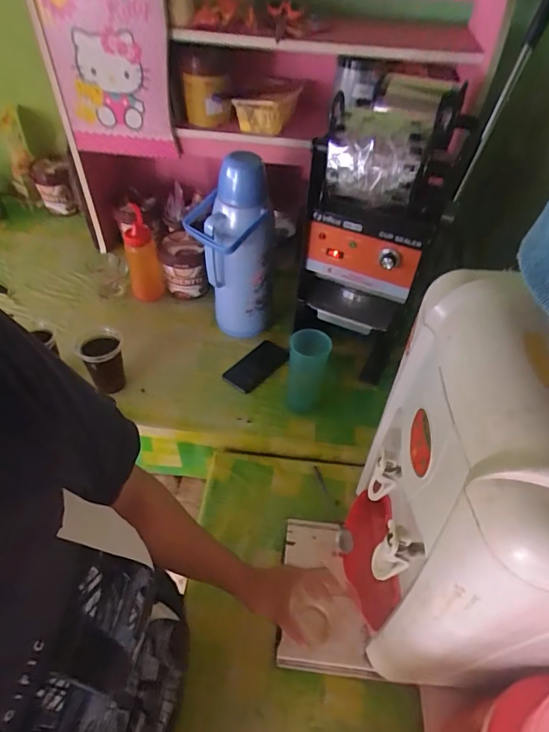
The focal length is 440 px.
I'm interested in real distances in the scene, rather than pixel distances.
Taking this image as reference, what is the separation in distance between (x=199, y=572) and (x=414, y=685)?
354mm

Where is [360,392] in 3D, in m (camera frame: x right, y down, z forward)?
(0.192, 0.060, 0.974)

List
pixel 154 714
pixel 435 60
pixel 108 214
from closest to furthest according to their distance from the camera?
1. pixel 154 714
2. pixel 435 60
3. pixel 108 214

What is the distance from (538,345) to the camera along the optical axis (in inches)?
13.82

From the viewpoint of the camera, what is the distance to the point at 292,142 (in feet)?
3.276

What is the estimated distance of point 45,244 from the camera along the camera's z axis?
1228mm

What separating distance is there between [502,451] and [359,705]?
497mm

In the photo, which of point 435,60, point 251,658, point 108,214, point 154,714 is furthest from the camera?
point 108,214

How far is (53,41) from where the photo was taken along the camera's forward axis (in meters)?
0.875

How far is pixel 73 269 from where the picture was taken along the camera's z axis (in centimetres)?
115.5

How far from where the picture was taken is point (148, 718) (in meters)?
0.396

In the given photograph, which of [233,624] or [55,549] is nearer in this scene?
[55,549]

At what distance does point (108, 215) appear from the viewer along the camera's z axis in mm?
1185

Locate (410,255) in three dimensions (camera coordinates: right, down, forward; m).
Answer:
(0.227, -0.185, 0.730)

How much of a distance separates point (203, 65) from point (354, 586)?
3.343ft

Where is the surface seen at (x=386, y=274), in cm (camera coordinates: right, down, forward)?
(19.9, -16.2, 77.6)

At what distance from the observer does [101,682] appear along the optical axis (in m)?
0.244

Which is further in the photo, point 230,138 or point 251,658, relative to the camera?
point 230,138

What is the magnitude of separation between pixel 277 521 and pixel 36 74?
128.5 centimetres

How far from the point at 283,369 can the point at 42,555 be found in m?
0.738

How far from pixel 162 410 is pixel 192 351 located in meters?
0.182

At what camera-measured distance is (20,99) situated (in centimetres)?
121.8

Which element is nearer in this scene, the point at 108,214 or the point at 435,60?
the point at 435,60
